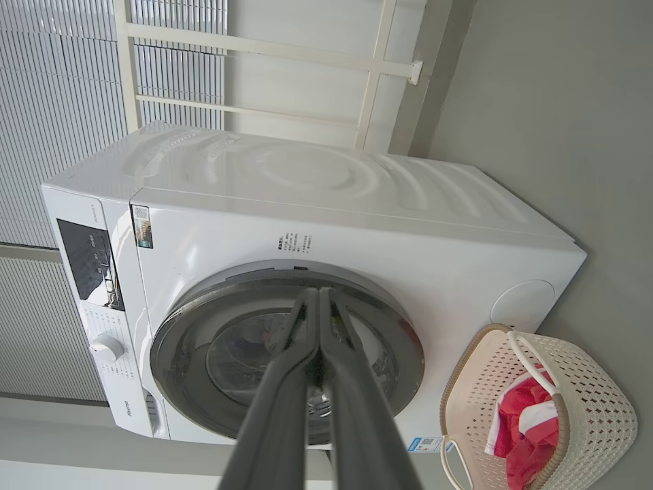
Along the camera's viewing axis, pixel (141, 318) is 509 mm out.
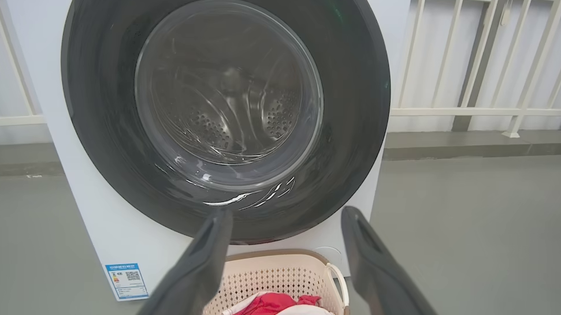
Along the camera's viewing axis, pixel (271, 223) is 509 mm out.
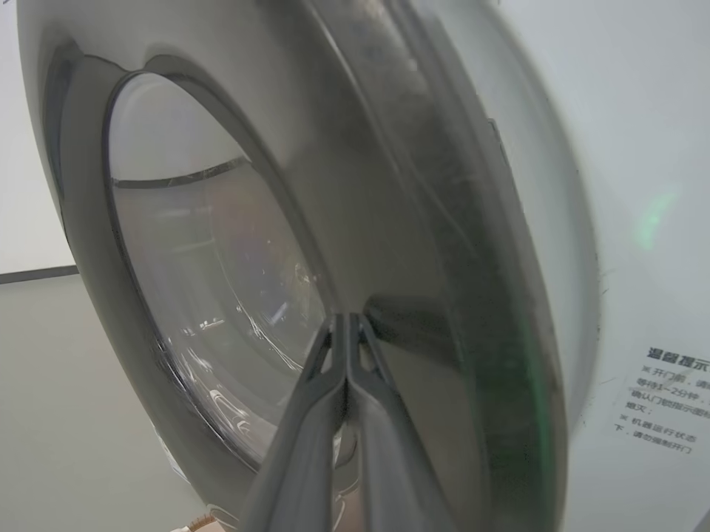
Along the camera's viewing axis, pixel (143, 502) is 546 mm out.
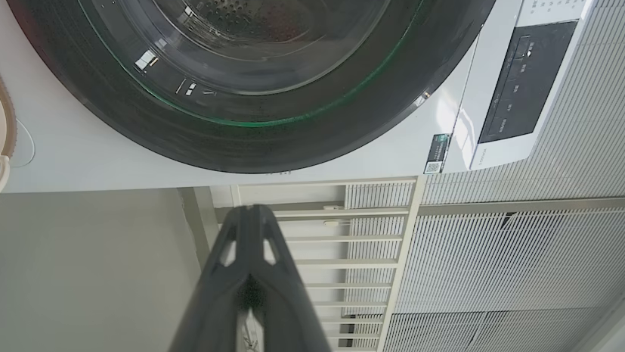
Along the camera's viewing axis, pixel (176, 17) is 385 mm out.
